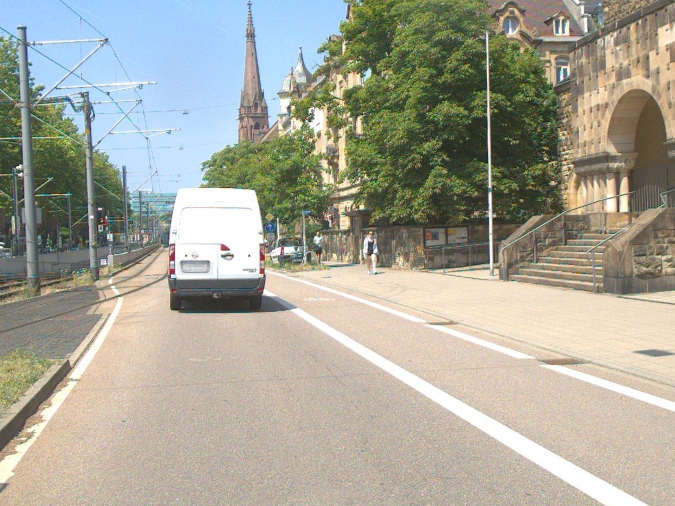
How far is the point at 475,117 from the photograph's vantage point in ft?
112

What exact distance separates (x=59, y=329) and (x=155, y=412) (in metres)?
7.00

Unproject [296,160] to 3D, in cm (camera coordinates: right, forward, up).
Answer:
(-196, 4130, 426)

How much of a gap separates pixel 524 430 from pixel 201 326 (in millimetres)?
8564

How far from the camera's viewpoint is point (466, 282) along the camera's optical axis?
78.5ft

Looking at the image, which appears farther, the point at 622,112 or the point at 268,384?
the point at 622,112

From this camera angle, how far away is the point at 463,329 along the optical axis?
46.3ft

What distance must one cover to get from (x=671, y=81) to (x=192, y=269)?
1282 cm

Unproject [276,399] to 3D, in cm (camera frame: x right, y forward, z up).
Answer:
(-58, 819, -133)

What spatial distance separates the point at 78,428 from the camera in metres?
7.00

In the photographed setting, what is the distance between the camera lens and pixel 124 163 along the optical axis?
214 feet

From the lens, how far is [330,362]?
10.6 meters

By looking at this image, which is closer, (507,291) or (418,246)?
(507,291)

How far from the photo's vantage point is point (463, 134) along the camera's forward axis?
1350 inches

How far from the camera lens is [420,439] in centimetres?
662

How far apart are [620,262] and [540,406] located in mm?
12436

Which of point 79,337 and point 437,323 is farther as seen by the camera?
point 437,323

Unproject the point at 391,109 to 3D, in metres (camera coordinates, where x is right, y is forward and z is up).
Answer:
(2.17, 34.35, 5.51)

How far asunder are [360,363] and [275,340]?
256cm

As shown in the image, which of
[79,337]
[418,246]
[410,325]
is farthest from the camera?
[418,246]

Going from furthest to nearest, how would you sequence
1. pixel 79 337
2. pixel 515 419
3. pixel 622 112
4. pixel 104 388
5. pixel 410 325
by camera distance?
pixel 622 112, pixel 410 325, pixel 79 337, pixel 104 388, pixel 515 419

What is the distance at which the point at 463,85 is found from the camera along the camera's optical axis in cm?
3403

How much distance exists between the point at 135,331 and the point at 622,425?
29.0 feet
